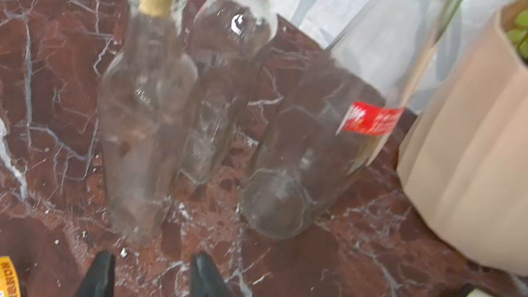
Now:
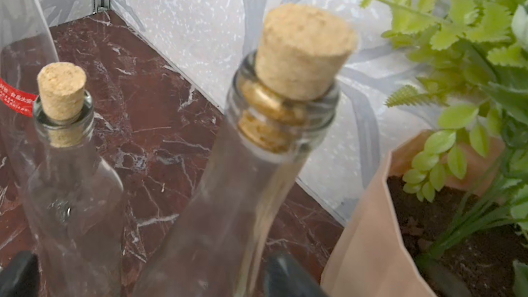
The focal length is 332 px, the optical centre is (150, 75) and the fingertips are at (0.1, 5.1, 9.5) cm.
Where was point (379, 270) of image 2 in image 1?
[492, 95]
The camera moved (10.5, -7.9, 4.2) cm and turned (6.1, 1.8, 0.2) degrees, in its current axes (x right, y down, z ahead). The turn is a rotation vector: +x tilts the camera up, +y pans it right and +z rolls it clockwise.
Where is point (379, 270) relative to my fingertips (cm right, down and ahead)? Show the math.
In image 1: (492, 95)
Lens distortion: small, but non-square pixels can throw off triangulation
Depth ≈ 22.3 cm
Right of the camera ≈ 15.5 cm
Down from the camera ≈ 12.2 cm
From the fingertips = (right, down, depth) - fingertips = (15.5, 12.2, 22.3) - (0.1, 5.1, 9.5) = (15.4, 7.1, 12.8) cm
Between the fingers? no
